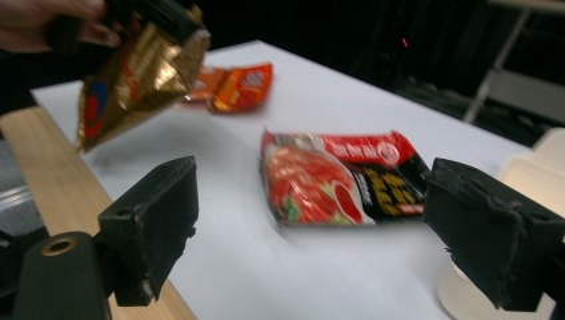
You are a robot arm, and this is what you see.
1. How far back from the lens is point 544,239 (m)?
It's about 0.059 m away.
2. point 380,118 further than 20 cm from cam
Yes
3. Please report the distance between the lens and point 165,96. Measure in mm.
272 mm.
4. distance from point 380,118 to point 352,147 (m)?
Looks like 0.147 m.
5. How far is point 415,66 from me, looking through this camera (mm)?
Approximately 2186 mm.
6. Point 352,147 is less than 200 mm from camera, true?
No
